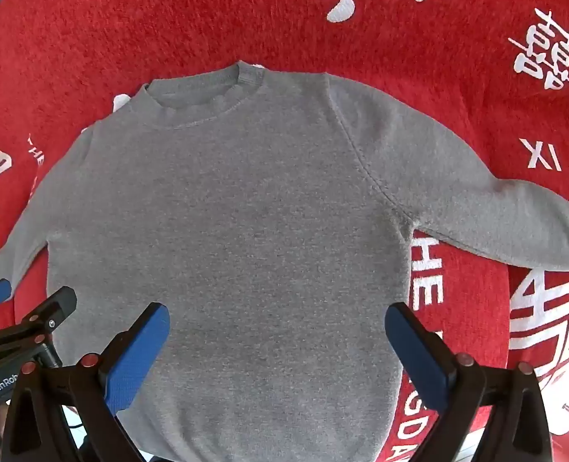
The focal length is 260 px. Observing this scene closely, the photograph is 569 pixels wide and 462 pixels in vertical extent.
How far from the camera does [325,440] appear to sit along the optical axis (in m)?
0.174

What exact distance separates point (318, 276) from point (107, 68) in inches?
13.60

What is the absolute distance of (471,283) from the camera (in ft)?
0.657

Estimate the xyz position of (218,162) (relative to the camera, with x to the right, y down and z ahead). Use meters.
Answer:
(-0.066, -0.069, 0.244)

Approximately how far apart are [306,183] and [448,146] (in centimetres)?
17.4

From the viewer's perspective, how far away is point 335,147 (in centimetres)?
23.6

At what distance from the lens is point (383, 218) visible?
0.696 ft

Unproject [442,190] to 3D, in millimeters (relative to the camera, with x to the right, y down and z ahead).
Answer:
(158, -41, 219)

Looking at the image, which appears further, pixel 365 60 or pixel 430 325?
pixel 365 60

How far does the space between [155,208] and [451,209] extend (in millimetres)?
295

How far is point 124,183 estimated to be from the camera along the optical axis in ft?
0.815

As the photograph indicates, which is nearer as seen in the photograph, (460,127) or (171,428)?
(171,428)

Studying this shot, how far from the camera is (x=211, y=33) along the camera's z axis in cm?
21.2

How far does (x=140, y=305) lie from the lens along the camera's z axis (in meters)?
0.211

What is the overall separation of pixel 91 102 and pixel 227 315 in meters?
0.357

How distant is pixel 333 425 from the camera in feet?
0.579

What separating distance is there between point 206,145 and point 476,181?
0.301 m

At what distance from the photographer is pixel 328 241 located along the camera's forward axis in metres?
0.213

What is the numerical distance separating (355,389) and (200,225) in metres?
0.201

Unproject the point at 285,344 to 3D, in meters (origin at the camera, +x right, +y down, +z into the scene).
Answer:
(0.001, 0.093, 0.195)
